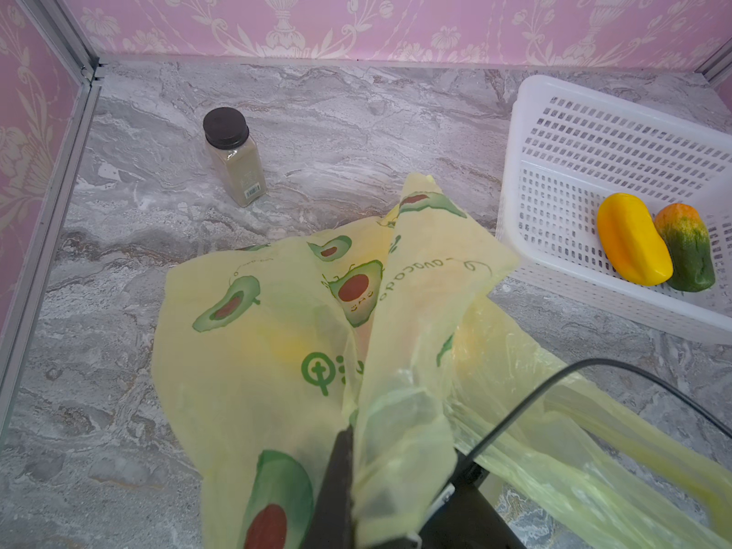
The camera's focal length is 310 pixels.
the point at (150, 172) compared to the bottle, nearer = bottle
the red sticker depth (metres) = No red sticker visible
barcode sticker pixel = (254, 191)
